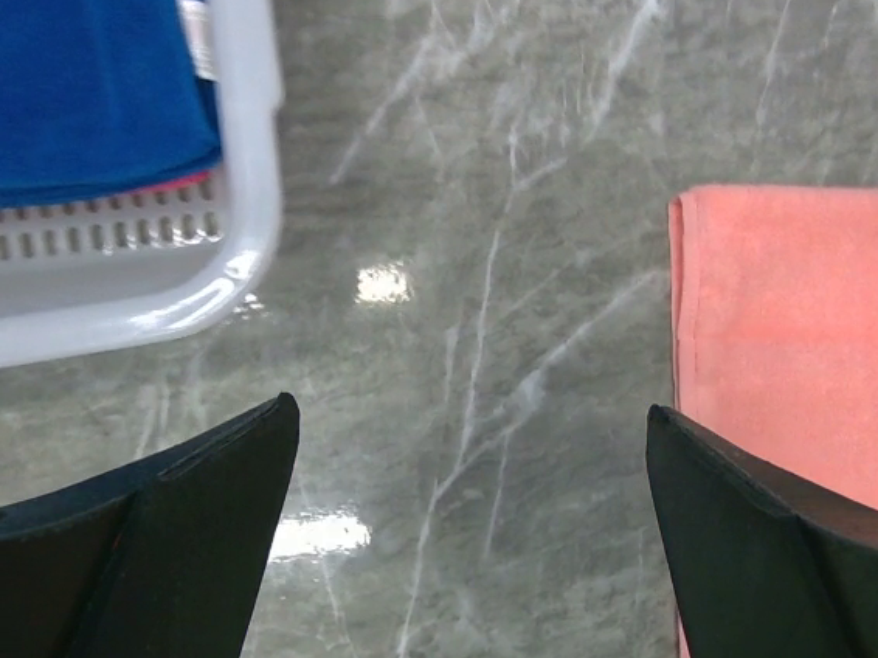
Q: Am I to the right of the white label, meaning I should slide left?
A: Yes.
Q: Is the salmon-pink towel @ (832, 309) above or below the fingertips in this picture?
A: Above.
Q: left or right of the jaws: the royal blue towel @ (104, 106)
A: left
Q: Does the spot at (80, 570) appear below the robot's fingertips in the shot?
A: Yes.
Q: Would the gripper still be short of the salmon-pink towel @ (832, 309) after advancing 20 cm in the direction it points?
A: No.
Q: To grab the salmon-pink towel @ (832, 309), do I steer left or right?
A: right
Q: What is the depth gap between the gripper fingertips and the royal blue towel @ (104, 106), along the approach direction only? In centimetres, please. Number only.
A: 11.1
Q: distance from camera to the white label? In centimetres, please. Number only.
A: 20.1
